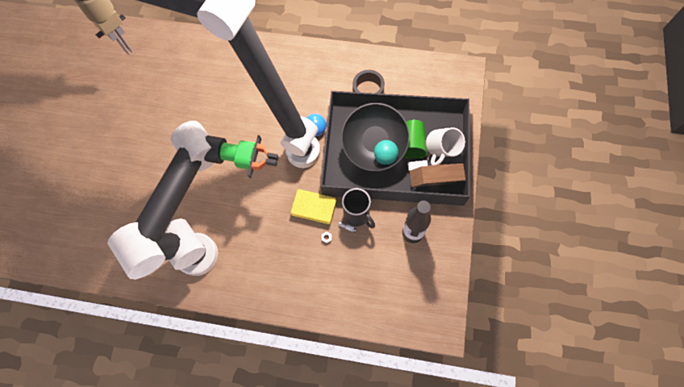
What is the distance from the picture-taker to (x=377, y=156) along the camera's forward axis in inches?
49.61

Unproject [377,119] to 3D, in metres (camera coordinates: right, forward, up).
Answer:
(0.100, 1.317, 0.210)

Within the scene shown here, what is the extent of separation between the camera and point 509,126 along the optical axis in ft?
6.818

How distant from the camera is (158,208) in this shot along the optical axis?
1.047 m

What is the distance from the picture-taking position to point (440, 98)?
133.5cm

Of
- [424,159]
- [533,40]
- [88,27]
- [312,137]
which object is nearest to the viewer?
[312,137]

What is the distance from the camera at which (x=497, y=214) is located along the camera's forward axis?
1944mm

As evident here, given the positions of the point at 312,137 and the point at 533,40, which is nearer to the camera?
the point at 312,137

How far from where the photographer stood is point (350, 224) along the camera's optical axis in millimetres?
1286

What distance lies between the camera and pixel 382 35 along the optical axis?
2270 mm

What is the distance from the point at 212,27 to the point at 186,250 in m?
0.520

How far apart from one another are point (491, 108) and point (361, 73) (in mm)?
946

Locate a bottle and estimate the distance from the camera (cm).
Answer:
(417,222), 111.7 cm

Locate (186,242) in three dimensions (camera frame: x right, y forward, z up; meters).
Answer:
(-0.373, 1.113, -0.117)

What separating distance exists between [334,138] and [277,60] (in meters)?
0.334

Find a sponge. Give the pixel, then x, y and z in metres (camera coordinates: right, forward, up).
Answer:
(314, 206), at (-0.077, 1.281, -0.037)

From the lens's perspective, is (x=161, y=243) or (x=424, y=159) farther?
(x=424, y=159)

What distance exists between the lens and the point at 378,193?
1.269m

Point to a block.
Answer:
[437,175]

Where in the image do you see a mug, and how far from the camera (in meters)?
[448,143], 1.324 meters

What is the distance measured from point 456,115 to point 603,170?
99.4cm
